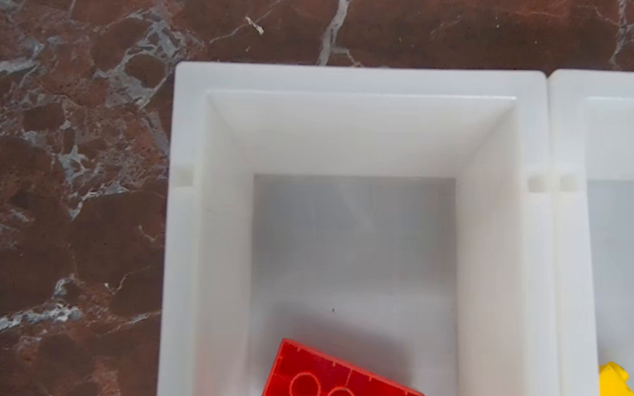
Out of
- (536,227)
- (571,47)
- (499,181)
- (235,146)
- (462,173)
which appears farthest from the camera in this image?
(571,47)

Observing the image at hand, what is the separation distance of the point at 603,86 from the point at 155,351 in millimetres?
208

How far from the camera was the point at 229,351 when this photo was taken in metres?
0.168

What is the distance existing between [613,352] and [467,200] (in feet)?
0.327

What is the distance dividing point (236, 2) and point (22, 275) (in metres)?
0.165

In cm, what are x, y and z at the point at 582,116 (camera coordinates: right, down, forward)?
(8.6, -2.4, 13.9)

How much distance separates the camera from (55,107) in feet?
0.783

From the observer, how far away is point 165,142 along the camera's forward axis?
0.231 m

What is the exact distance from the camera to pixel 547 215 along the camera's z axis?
13.2cm

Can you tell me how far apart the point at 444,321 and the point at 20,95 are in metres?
0.235

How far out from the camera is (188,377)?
12.7 centimetres

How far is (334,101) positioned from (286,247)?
8.5 cm

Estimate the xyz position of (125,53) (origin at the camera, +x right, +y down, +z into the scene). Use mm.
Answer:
(-96, -66, 244)

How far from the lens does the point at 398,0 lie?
243 mm

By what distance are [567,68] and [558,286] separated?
147 mm

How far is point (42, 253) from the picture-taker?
0.724 feet

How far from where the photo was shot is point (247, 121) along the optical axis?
0.165 metres

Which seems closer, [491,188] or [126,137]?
[491,188]

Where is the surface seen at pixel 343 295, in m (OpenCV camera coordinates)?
(0.013, 0.044, 0.204)

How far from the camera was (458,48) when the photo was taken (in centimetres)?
23.4

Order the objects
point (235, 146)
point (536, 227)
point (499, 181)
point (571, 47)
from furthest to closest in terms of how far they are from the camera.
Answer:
point (571, 47), point (235, 146), point (499, 181), point (536, 227)

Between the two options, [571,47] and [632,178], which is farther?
[571,47]

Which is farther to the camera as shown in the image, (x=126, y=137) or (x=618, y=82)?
(x=126, y=137)
